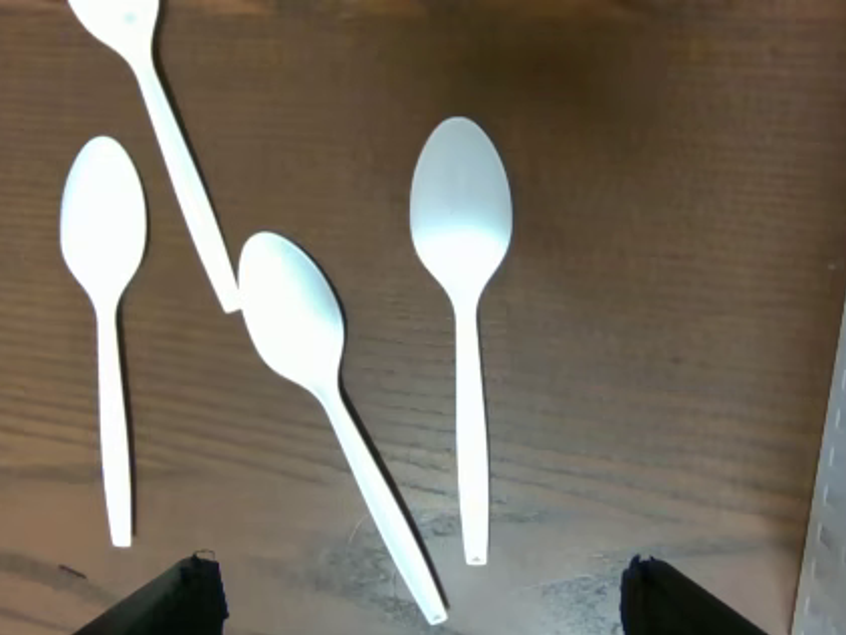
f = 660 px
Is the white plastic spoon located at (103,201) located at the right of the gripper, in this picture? No.
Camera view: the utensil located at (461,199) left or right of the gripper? Right.
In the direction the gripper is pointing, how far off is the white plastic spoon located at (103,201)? 191 mm.
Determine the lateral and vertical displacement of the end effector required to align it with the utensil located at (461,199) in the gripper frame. Right by 17 mm and up by 20 mm.
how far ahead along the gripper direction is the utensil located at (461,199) 172 mm.
